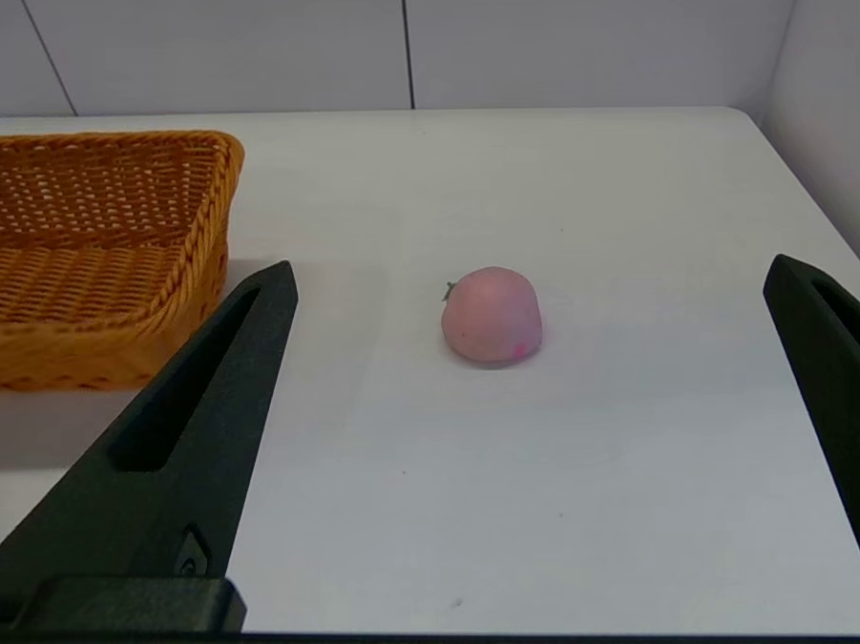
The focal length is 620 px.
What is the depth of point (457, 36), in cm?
63.1
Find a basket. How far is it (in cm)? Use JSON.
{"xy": [43, 244], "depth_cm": 45.1}
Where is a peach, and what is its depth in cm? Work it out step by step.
Pixel: (491, 314)
Edges: (442, 329), (539, 307)
Span in the image = √((539 - 442)² + (329 - 307)²) = 99 px
True span ≈ 5.7 cm
Depth = focal length × true span / span in the image = 620 × 5.7 / 99 = 35.7 cm
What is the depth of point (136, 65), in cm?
65.5
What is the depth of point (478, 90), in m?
0.667
